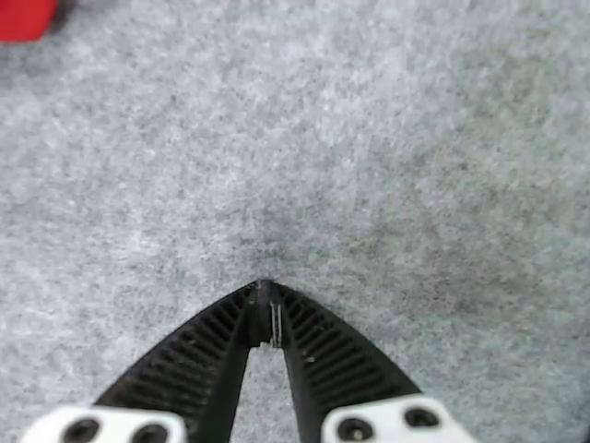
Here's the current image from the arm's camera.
(1) How far is it from point (x=331, y=131) over to the red shirt seen at (x=23, y=14) in millimetres?
Solution: Roughly 73 mm
(2) does the red shirt seen at (x=23, y=14) exceed 170 mm in distance from the camera
True or false?
Solution: False
(3) Point (x=54, y=118) is how far from the camera in millimetres?
Solution: Roughly 106 mm
(4) Tell me if point (x=540, y=312) is beyond 200 mm from the camera. True or false?
Solution: False
(5) Point (x=551, y=358) — depth in millimetres?
Solution: Roughly 122 mm
(6) From this vantage point, how far off is point (x=340, y=88) in millimetres?
Solution: Roughly 103 mm
